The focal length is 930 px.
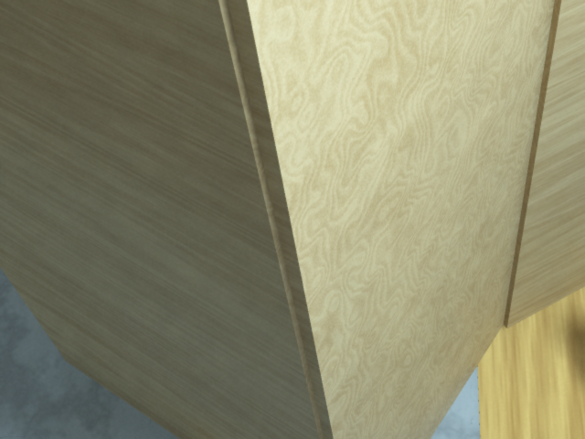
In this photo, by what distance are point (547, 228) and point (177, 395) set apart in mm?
313

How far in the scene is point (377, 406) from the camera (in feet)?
1.969

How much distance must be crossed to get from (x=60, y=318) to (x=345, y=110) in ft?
1.496

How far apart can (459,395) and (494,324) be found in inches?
2.75

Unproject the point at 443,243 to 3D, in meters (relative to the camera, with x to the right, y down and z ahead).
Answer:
(0.091, 0.015, 0.561)

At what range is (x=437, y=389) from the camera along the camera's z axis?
731 millimetres

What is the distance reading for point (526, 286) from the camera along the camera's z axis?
2.610 feet

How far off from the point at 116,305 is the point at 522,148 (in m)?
0.286

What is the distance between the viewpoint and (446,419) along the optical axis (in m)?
0.806

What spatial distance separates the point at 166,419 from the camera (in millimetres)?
791

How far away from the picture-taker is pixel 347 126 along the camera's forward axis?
368 mm

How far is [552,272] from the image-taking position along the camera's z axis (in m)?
0.800

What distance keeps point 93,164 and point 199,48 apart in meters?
0.155

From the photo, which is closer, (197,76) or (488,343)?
(197,76)

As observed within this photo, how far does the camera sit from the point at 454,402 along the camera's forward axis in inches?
32.02

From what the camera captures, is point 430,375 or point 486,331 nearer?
point 430,375

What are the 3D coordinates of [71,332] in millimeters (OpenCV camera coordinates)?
(-180, 92, 762)

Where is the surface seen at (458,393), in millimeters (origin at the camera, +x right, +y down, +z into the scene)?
(145, 152, 814)

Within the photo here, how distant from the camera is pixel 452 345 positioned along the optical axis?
2.314 ft

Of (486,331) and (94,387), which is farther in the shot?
(94,387)

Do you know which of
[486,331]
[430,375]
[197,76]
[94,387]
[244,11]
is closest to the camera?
[244,11]

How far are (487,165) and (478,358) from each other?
0.982 ft

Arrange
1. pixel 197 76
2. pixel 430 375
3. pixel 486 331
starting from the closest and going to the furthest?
pixel 197 76 < pixel 430 375 < pixel 486 331
